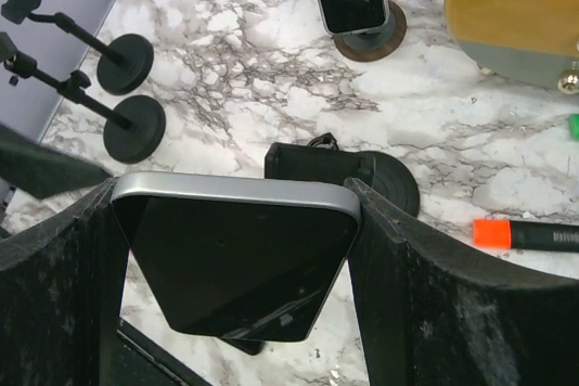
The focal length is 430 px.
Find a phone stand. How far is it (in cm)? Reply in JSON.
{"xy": [375, 46], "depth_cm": 53.9}
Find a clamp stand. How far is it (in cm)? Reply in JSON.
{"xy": [125, 64], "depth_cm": 71.3}
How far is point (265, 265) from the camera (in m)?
0.146
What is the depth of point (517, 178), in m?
0.433
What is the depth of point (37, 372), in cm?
8.0
